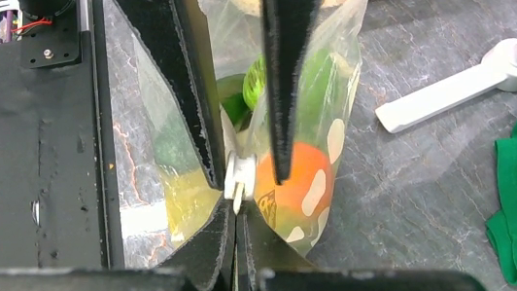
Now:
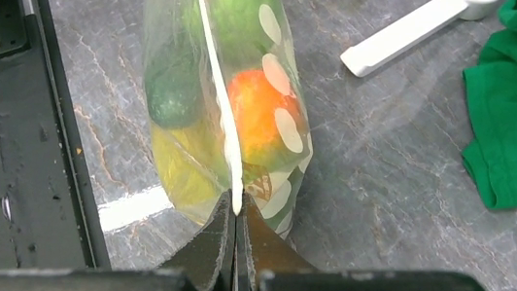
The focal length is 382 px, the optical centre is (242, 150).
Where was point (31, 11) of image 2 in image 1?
[87, 27]
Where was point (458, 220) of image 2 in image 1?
hidden
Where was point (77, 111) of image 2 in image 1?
[115, 128]
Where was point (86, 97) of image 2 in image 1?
[125, 116]
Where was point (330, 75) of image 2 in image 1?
[363, 127]
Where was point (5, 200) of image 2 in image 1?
[36, 204]
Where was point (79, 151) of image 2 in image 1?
[111, 166]
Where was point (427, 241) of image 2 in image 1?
out of view
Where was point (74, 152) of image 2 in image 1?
[106, 167]
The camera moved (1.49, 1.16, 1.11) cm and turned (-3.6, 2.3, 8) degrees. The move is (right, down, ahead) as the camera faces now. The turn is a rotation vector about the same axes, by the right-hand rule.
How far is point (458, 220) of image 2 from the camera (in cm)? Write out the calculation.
In image 1: hidden, so can't triangulate
Depth ≈ 35.9 cm
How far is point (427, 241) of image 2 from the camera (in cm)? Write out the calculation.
In image 1: out of view, so can't triangulate
Depth ≈ 35.3 cm
